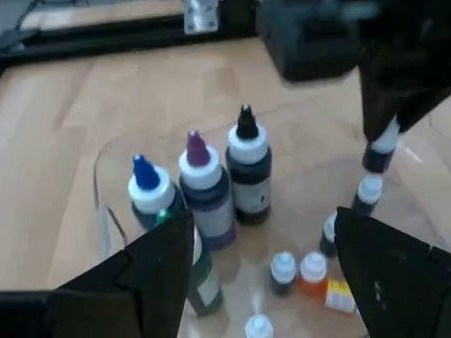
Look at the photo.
Question: If the small dark bottle at (x=247, y=154) were nudged slightly rightward in the image, would it get farther sideways from the small blue-tipped bottle at (x=153, y=192)?
Answer: Yes.

Question: Suppose the image were accidentally flipped horizontally. Would the small blue-tipped bottle at (x=153, y=192) then show up to the right or left of the tiny orange bottle at (x=313, y=276)?
Answer: Right.

